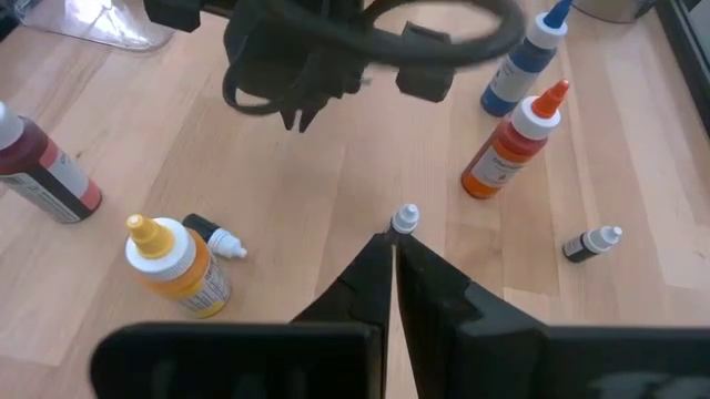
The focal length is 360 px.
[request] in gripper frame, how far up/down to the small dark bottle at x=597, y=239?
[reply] 0.068 metres down
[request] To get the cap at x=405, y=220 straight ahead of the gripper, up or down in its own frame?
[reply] down
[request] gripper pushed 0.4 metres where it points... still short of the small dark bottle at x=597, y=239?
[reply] no
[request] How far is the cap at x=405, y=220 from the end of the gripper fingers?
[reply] around 0.144 metres
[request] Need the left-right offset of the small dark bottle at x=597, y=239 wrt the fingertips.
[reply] 0.171 metres right
